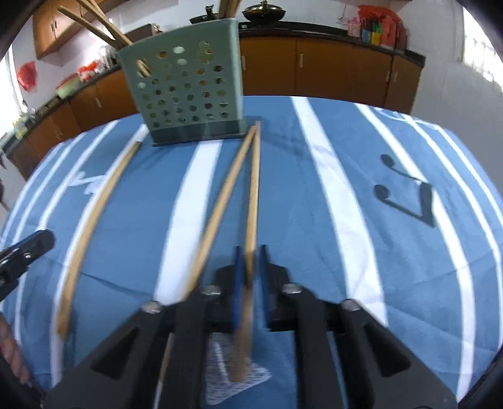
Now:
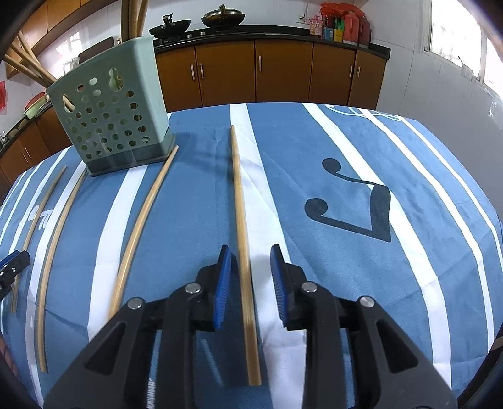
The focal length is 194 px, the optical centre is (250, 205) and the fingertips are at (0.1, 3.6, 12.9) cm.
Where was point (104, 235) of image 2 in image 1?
[183, 199]
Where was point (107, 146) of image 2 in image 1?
[181, 116]
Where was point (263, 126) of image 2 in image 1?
[327, 118]
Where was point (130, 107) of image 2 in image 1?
[215, 81]
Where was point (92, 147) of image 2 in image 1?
[162, 115]
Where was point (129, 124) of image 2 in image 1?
[211, 97]
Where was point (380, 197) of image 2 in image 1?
[426, 191]
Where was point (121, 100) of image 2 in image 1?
[207, 73]
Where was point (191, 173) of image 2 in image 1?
[272, 151]
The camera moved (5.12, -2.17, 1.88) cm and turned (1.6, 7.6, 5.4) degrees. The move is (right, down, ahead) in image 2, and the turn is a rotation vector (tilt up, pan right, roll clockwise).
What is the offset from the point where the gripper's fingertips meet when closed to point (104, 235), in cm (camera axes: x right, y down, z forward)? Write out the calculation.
Match in image 1: (183, 199)
Lens distortion: too large to triangulate
Estimated depth: about 14.2 cm
Right of the camera: about -13.7 cm
Down from the camera: about 2.9 cm
From the fingertips = (right, down, depth) - fingertips = (-13.7, 2.9, 14.2) - (0.1, 3.6, 12.9) = (-13.8, -0.7, 1.3) cm
Between the fingers? no
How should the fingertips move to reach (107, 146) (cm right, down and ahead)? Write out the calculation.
Match in image 1: (181, 116)
Lens distortion: too large to triangulate
Estimated depth: about 17.6 cm
Right of the camera: about -17.0 cm
Down from the camera: about -7.0 cm
From the fingertips = (right, down, depth) - fingertips = (-17.0, -7.0, 17.6) - (0.1, 3.6, 12.9) = (-17.1, -10.6, 4.7) cm
Between the fingers? no
